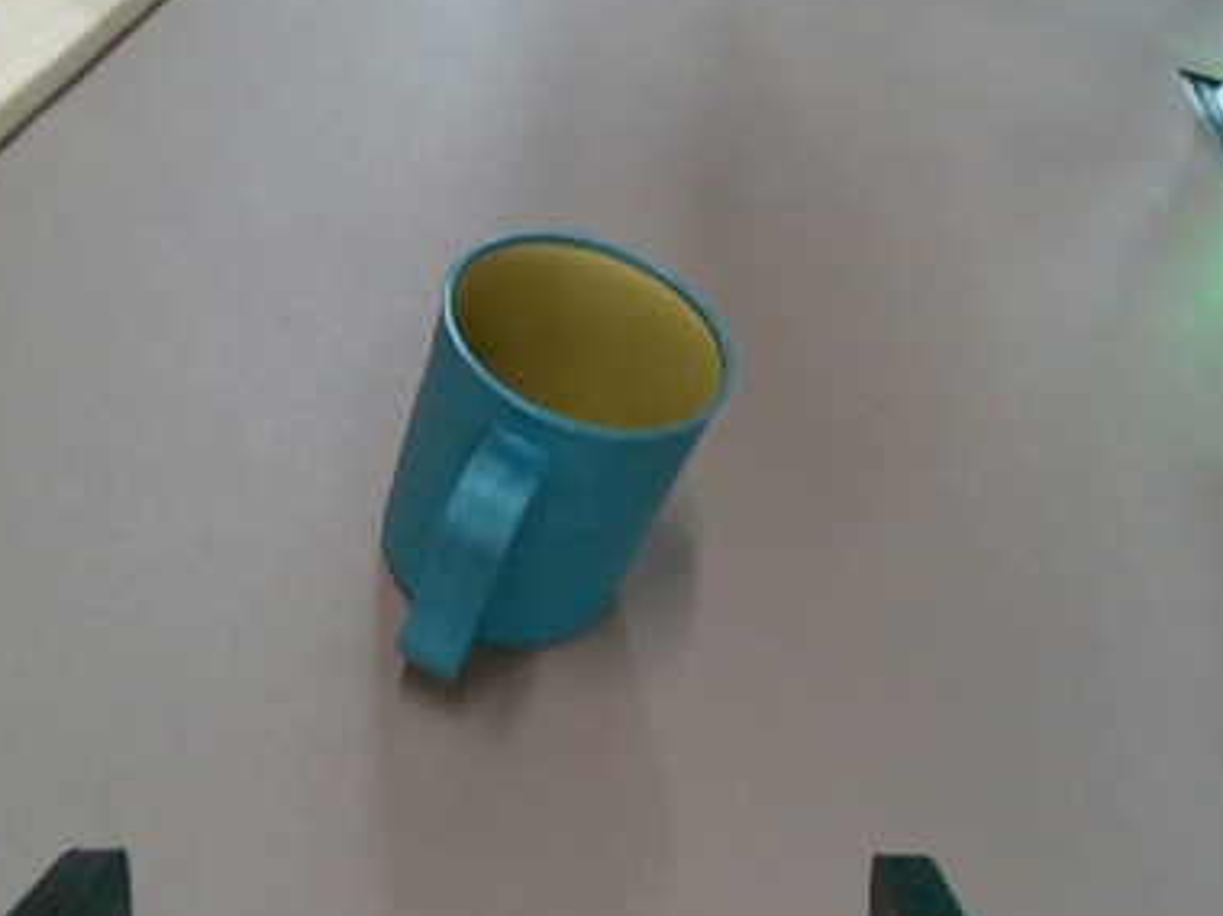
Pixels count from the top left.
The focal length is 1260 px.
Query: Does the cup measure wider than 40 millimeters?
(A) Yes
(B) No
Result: A
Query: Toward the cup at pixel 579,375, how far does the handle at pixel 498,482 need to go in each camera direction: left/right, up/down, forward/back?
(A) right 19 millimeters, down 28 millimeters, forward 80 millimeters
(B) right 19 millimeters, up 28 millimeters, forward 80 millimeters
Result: B
